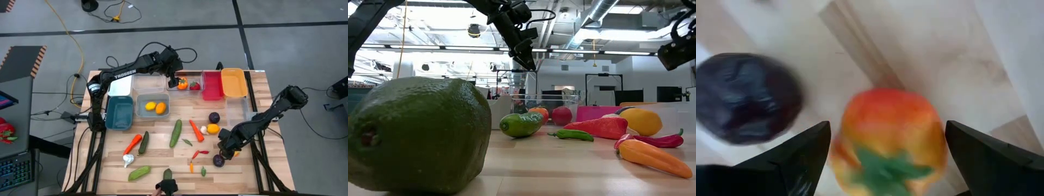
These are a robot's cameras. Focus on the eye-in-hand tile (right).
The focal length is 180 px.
How far to the left or right of where the gripper is pointing is the purple ball near <745, 95>?

Left by 3.2 inches.

Give me the depth of the purple ball near <745, 95>.

Around 3.9 inches.

So how far away from us is the orange-yellow pepper near <889, 138> in this picture?

Around 3.9 inches.

